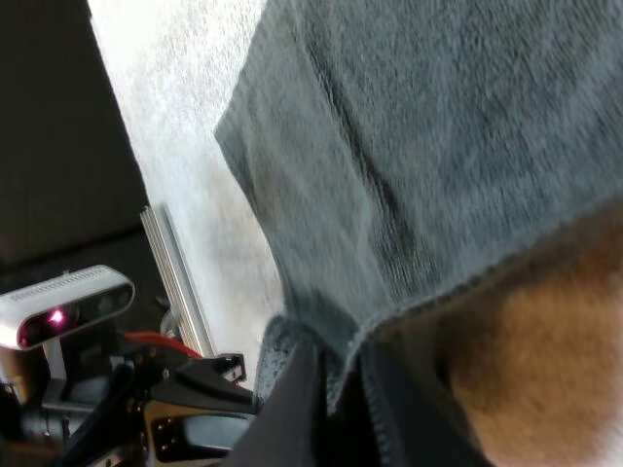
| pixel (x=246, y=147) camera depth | 0.416 m |
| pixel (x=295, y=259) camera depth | 0.403 m |
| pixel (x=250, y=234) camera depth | 0.466 m |
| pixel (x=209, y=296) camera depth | 0.620 m |
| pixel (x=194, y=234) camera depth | 0.604 m |
